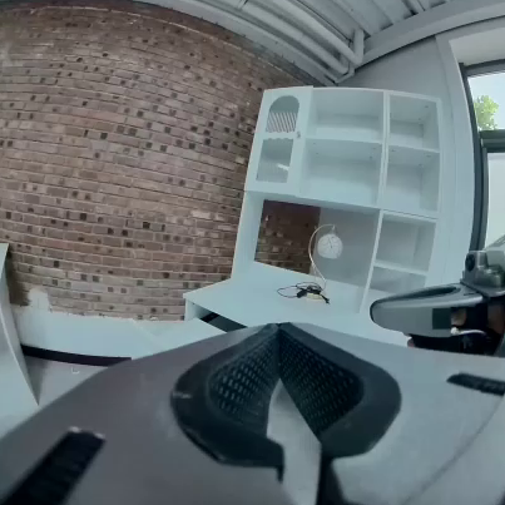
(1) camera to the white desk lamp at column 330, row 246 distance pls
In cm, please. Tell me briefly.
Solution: Close to 94.7 centimeters.
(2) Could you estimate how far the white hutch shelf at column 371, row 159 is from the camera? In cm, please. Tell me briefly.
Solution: Around 103.8 centimeters.
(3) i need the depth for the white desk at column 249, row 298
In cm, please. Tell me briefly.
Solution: Somewhere near 84.0 centimeters.
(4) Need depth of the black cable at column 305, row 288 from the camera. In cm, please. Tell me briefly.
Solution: The black cable at column 305, row 288 sits about 103.5 centimeters away.
